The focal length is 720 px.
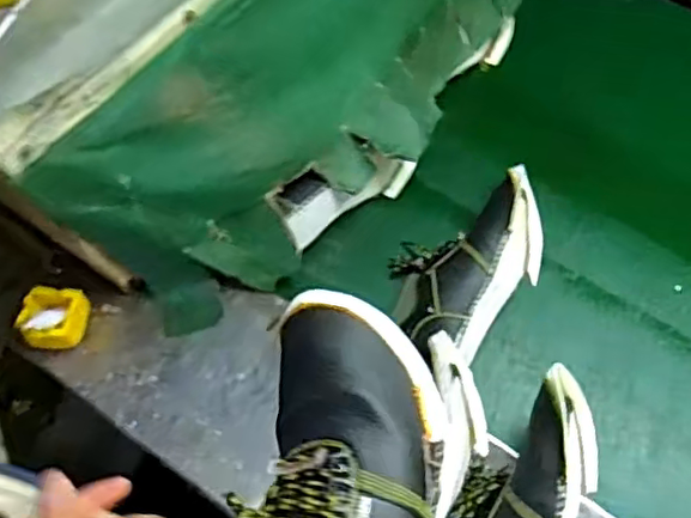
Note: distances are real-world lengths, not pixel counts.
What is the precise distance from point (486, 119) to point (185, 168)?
1.516 feet

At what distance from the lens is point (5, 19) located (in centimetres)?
69.4

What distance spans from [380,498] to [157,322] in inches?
21.23

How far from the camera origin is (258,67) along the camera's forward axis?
32.89 inches

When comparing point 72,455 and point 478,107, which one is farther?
point 72,455

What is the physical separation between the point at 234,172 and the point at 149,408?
29.5 cm

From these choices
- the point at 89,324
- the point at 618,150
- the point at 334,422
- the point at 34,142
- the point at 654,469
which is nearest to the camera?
the point at 334,422

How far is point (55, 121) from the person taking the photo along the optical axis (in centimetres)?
71.3

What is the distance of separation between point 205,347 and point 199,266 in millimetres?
101

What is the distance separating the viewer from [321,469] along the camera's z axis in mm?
454

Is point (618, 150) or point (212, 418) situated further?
point (618, 150)

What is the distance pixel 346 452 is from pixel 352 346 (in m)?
0.074

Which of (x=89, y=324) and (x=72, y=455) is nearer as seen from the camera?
(x=89, y=324)

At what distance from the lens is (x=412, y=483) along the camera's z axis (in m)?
0.477

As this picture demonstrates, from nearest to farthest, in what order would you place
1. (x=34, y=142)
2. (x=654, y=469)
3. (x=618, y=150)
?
(x=34, y=142) → (x=654, y=469) → (x=618, y=150)

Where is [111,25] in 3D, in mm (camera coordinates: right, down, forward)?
(-214, -217, 710)

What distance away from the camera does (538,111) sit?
42.24 inches

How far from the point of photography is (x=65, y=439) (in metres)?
1.474

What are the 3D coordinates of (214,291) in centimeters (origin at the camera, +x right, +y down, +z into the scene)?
(-15.5, 4.0, 90.8)

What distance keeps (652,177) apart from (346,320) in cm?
65.5

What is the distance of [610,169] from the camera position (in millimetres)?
1002

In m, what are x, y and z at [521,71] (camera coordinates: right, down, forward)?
(0.275, -0.294, 1.106)

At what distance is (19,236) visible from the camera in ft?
3.379
